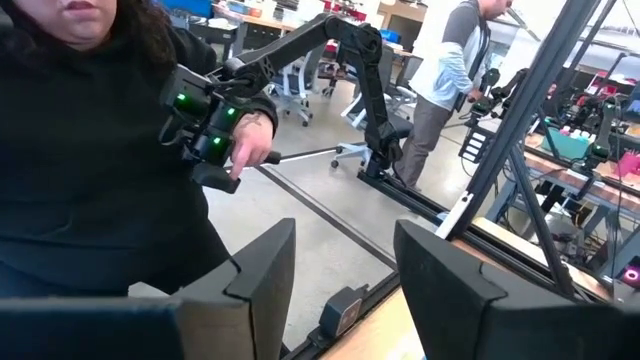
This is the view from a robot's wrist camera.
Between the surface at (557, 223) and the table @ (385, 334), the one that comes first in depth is the table @ (385, 334).
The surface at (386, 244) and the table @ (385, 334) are 5.7 feet apart.
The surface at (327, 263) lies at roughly 6.0 feet from the camera.
